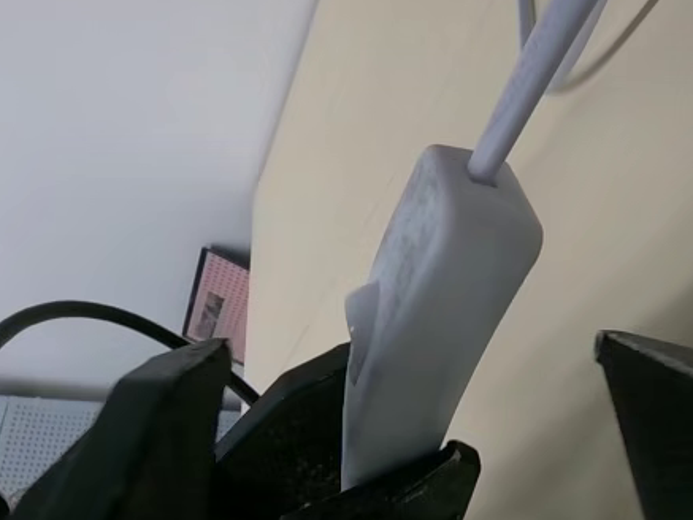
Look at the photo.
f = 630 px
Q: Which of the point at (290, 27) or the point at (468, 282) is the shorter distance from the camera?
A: the point at (468, 282)
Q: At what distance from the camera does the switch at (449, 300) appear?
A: 8.6 centimeters
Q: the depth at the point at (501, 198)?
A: 8.4 centimeters
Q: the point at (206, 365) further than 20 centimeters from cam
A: no
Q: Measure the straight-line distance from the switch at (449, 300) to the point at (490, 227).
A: 1.2 centimeters
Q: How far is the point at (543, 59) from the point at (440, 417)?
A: 5.3 centimeters
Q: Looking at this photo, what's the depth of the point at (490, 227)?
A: 8.2 centimeters
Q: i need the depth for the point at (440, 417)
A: 9.5 centimeters
